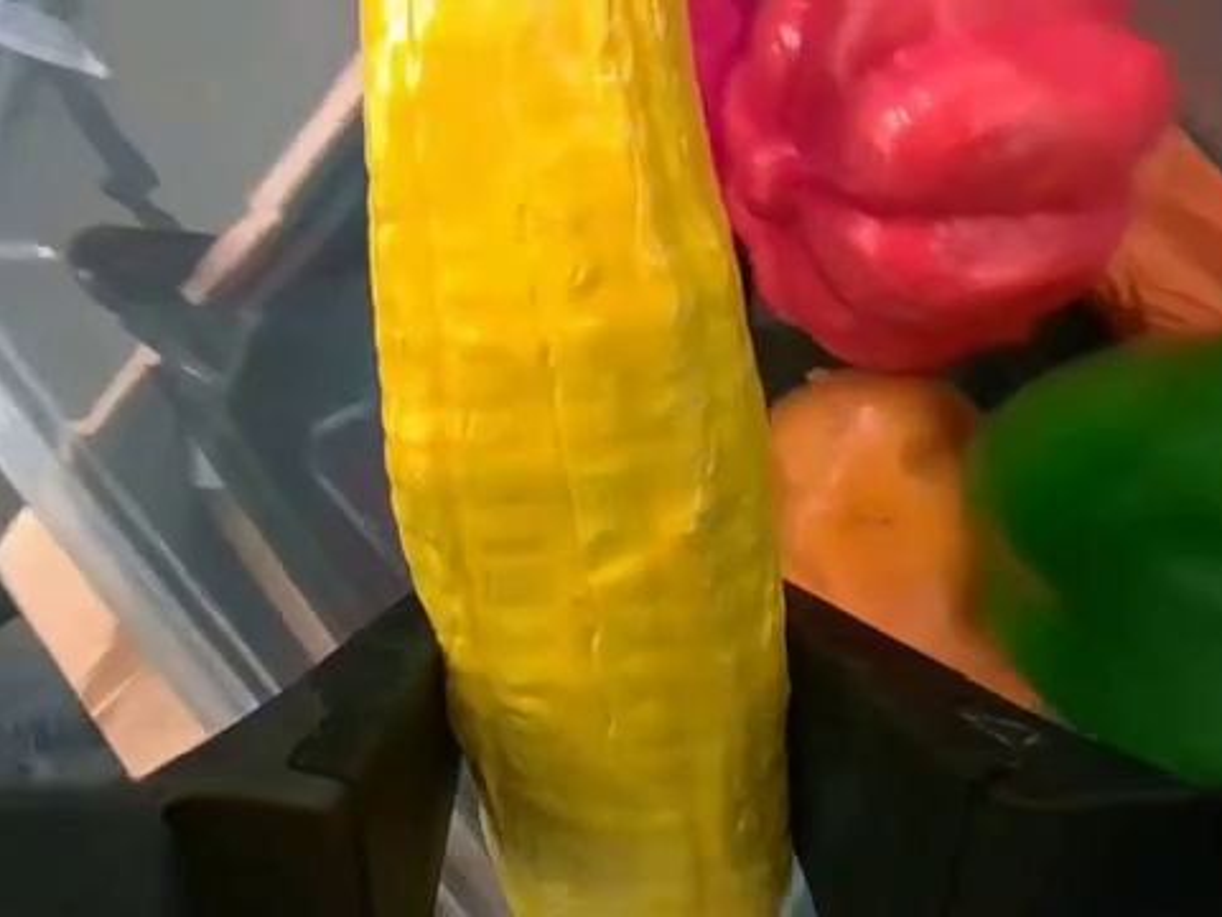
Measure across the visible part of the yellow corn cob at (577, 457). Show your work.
Real span ≈ 3.6 cm
Opposite edges: (389, 474), (766, 441)
Span in the image = sqrt((766 - 389)^2 + (474 - 441)^2) = 378 px
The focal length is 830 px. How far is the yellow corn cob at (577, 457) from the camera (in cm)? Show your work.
Depth = focal length * real span / span in the image = 830 * 3.6 / 378 = 7.9 cm
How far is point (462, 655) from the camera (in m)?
0.08
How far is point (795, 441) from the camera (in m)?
0.18
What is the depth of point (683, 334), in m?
0.07
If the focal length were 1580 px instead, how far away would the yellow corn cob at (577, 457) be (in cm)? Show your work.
Depth = focal length * real span / span in the image = 1580 * 3.6 / 378 = 15.0 cm
